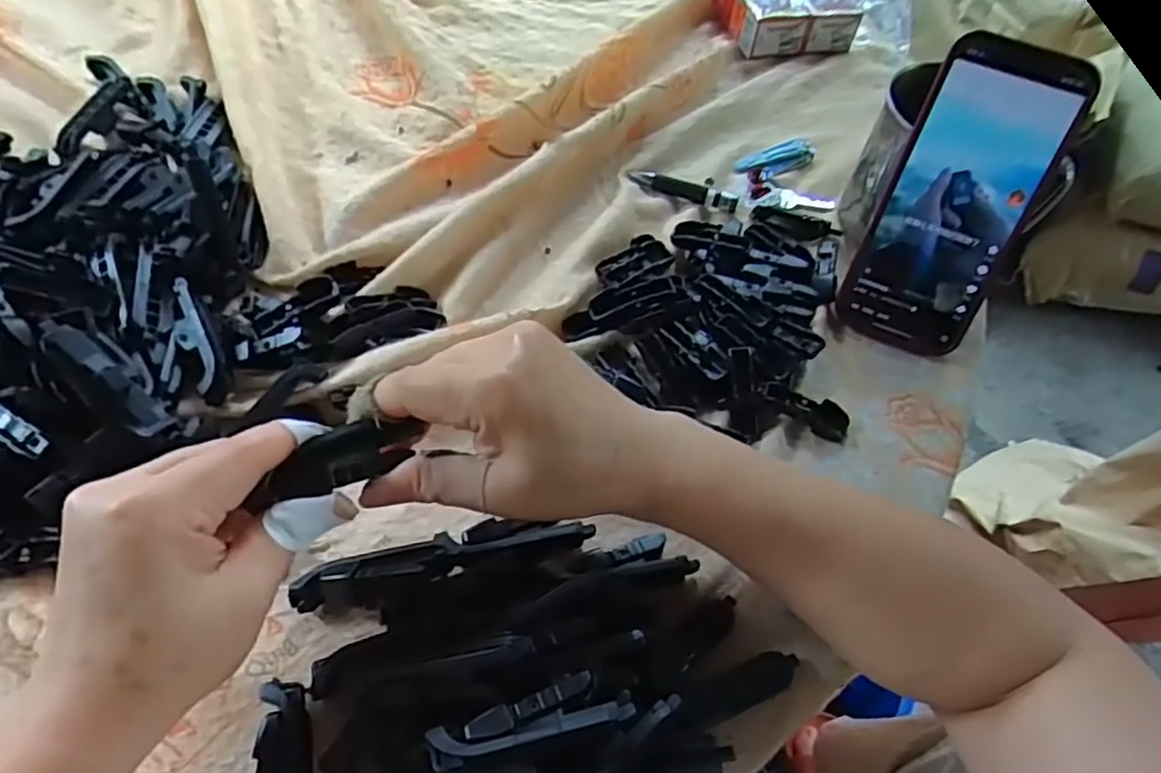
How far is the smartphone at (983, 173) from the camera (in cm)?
38.3
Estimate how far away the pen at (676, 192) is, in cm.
46.8
